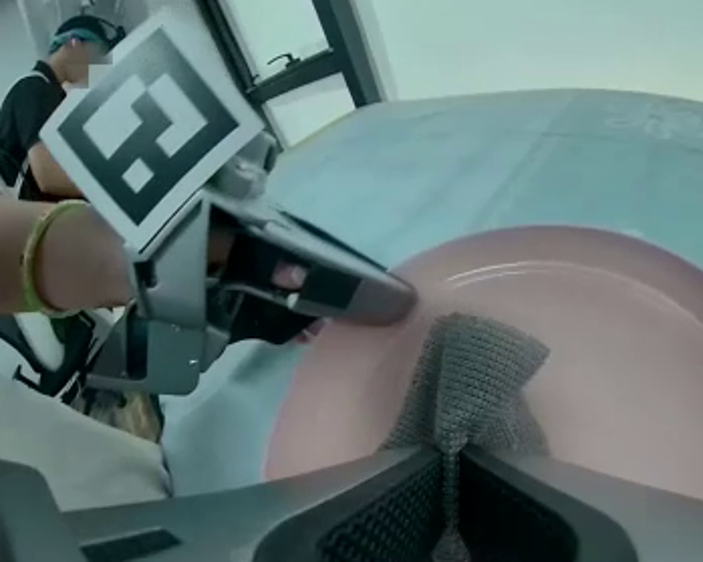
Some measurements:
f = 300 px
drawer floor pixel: no drawer floor in view
